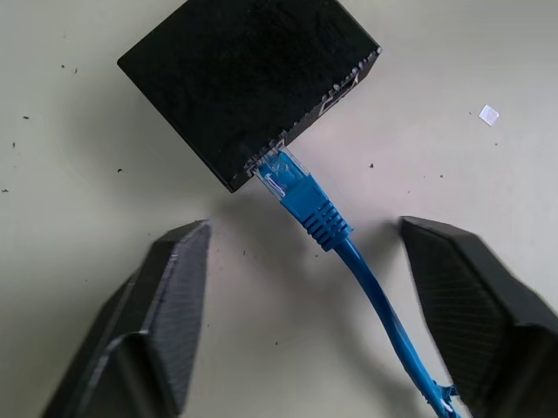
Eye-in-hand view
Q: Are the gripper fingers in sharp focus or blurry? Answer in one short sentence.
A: The gripper fingers look blurry.
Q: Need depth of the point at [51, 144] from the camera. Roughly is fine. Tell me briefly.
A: Somewhere near 11 cm.
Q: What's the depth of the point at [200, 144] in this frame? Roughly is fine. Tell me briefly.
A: Depth: 9 cm.
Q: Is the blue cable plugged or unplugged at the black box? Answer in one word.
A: Plugged
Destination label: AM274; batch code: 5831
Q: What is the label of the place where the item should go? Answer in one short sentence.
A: The item should go to AM274.
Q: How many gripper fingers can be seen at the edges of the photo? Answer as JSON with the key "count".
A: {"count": 2}
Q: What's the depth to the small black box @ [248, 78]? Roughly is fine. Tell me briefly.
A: The small black box @ [248, 78] sits about 9 cm away.
